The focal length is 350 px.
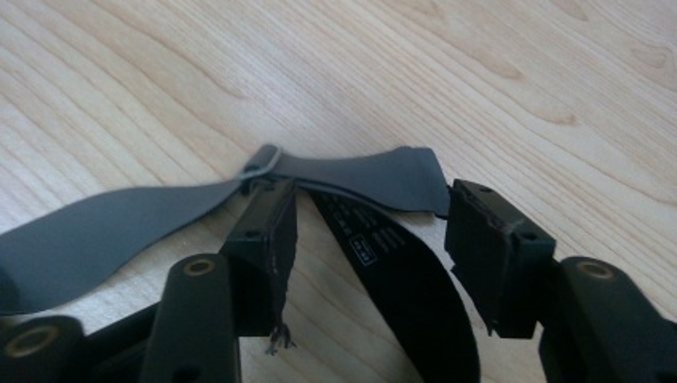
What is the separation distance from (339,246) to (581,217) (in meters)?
0.113

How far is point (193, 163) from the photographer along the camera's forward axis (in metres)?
0.127

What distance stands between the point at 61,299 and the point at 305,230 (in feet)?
0.234

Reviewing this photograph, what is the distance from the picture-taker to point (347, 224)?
0.113 meters

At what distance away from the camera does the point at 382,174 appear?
122 mm

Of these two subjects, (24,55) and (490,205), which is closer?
(490,205)

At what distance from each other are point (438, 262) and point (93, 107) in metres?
0.133

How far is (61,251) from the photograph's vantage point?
0.109 metres

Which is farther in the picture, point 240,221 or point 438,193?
point 438,193

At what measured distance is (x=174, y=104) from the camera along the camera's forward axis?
130mm

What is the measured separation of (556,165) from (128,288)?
0.585ft

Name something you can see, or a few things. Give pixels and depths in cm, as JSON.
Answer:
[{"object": "light wooden table", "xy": [495, 72], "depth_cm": 16.0}]

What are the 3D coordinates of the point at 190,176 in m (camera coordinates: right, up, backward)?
(-0.053, 0.005, -0.125)

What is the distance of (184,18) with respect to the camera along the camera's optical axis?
138mm

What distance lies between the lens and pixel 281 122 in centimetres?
13.6

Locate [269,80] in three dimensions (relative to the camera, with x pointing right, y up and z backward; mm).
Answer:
(-28, 44, -139)

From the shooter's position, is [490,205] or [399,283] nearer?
[490,205]

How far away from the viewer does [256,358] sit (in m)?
0.116
